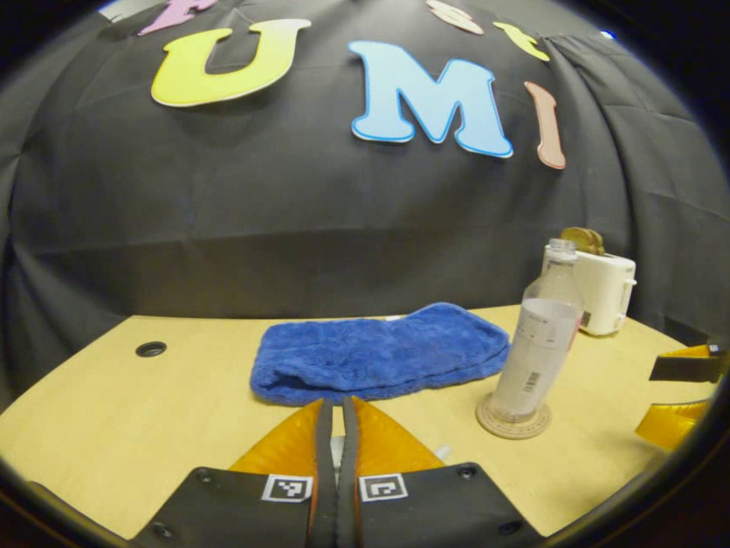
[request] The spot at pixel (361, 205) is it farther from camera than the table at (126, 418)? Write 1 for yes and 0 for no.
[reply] 1
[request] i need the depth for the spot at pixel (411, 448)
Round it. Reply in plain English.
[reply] Estimated at 0.09 m.
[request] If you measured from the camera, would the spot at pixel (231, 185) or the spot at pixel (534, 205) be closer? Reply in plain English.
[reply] The spot at pixel (231, 185) is closer to the camera.
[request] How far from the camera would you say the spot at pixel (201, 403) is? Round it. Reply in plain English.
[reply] About 0.25 m.
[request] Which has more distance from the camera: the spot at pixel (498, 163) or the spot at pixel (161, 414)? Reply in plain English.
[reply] The spot at pixel (498, 163) is more distant.
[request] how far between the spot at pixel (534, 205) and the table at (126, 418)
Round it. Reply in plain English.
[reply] It comes to 0.85 m.
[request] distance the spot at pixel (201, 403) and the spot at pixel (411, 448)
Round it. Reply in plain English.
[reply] 0.28 m or so.
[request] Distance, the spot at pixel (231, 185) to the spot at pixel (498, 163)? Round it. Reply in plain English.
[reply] They're about 0.56 m apart.
